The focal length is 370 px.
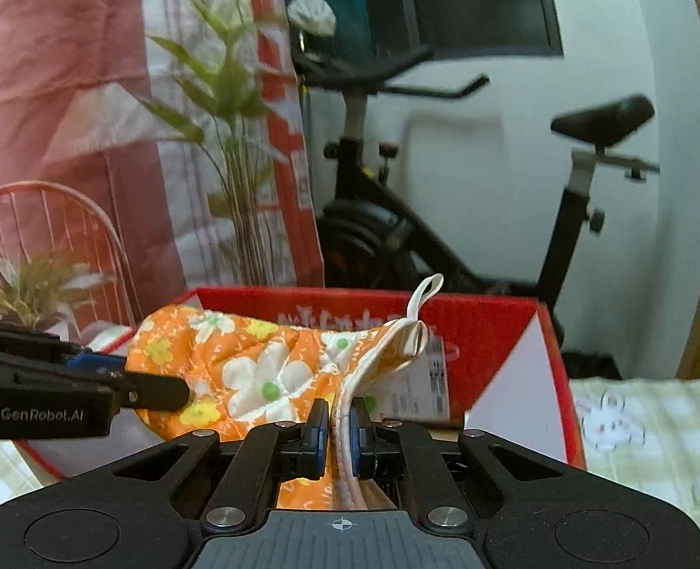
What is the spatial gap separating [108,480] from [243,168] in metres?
0.805

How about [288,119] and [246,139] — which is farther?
[288,119]

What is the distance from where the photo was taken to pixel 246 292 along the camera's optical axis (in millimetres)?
323

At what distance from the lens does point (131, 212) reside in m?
0.592

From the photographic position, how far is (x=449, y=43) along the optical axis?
106.8cm

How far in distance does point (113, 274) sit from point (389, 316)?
1.775 feet

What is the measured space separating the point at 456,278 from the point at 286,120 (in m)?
0.544

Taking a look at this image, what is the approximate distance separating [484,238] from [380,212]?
0.364 meters

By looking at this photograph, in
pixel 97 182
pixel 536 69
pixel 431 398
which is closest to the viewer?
pixel 431 398

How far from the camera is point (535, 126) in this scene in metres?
0.916

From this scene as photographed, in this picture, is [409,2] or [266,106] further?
[409,2]

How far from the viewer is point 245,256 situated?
82.4cm

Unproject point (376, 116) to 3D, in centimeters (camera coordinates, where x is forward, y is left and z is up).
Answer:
(119.9, -9.2, 57.3)

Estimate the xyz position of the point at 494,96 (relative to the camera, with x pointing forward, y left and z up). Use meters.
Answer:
(0.952, -0.422, 0.558)

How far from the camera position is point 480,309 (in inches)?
10.16

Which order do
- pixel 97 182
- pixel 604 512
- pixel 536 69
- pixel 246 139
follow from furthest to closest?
pixel 536 69
pixel 246 139
pixel 97 182
pixel 604 512

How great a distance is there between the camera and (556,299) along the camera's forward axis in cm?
78.5

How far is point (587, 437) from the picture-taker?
268mm

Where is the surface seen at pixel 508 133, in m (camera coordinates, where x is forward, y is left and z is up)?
(0.970, -0.460, 0.448)

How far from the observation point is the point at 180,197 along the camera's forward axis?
67.3cm

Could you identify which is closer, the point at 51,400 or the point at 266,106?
the point at 51,400

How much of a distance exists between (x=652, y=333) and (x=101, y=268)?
1.298 metres

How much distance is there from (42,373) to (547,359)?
243mm
